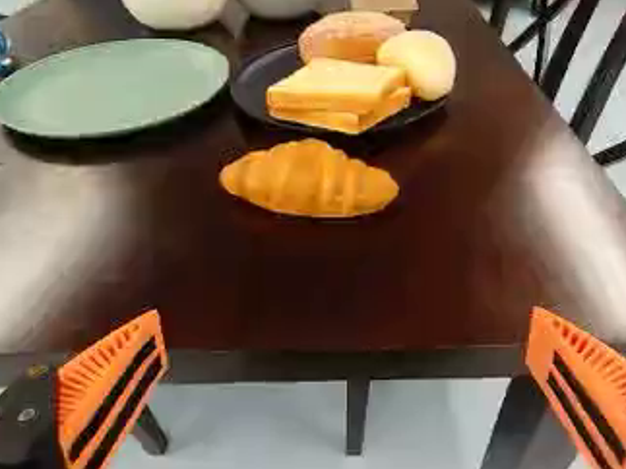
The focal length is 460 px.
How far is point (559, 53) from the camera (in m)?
0.924
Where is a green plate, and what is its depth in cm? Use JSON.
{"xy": [109, 88], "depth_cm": 52.9}
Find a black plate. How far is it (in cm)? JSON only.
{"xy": [274, 66], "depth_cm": 58.0}
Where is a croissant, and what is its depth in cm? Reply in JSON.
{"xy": [299, 179], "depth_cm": 35.1}
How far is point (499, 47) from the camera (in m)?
0.644
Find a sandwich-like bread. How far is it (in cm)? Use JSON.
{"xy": [351, 37], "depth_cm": 55.1}
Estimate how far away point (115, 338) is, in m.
0.155
